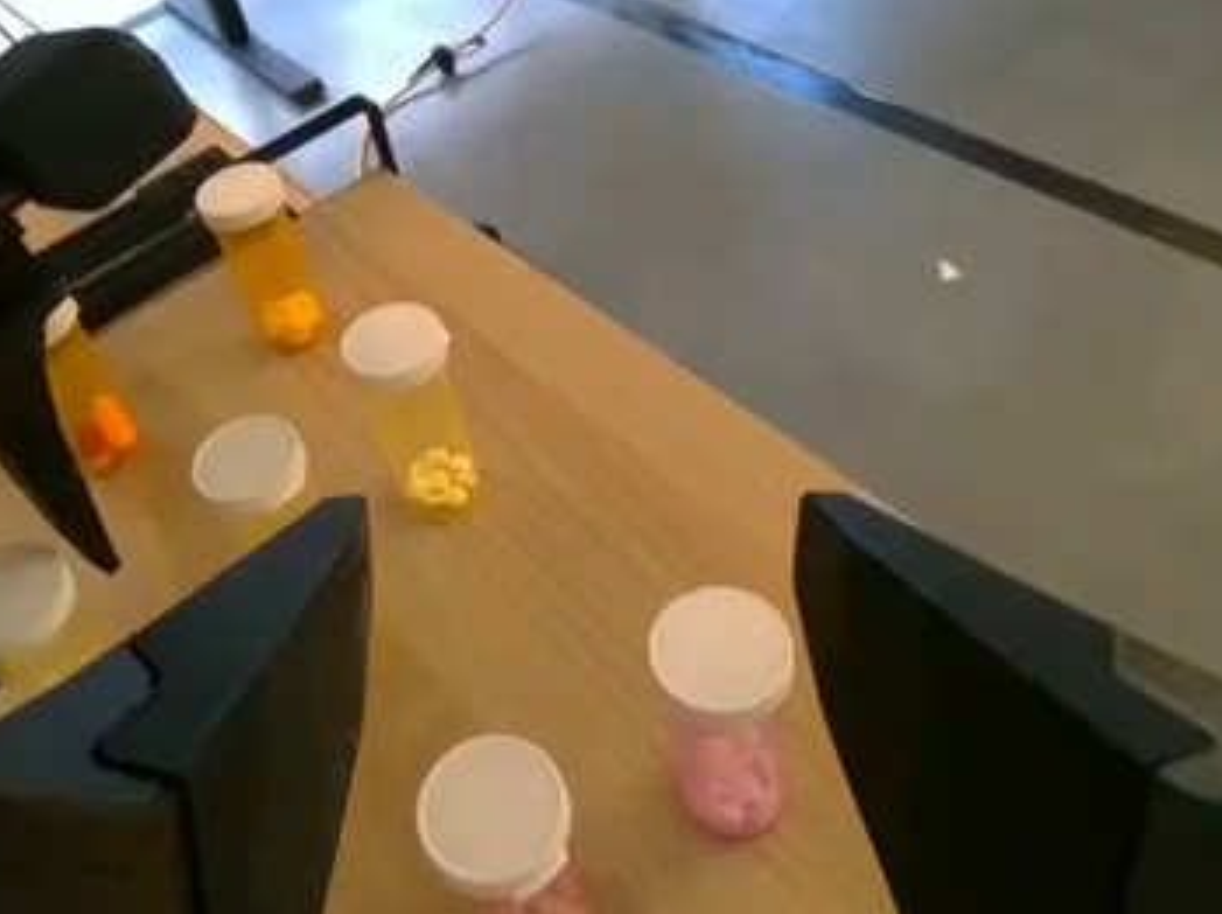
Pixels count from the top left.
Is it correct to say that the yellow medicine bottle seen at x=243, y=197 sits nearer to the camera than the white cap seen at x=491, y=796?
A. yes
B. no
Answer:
B. no
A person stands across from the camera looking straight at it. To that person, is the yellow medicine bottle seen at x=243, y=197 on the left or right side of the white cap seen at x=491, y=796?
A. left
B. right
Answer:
B. right
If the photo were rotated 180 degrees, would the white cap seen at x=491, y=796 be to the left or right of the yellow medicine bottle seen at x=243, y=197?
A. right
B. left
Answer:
B. left
